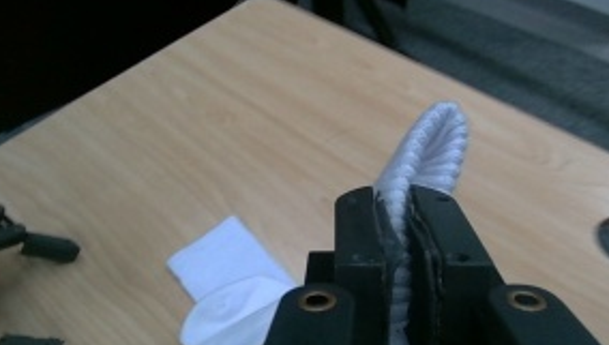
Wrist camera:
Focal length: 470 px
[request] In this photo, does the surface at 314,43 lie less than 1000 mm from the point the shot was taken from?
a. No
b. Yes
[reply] b.
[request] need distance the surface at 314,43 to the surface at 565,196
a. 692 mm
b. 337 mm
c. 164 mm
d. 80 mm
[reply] b.
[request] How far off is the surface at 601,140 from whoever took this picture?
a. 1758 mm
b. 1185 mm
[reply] b.
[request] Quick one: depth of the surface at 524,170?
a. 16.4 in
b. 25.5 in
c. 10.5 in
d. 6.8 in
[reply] a.
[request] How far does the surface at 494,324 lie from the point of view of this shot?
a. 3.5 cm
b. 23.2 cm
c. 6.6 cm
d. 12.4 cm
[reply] c.
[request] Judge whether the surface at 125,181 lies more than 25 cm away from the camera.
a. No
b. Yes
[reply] b.
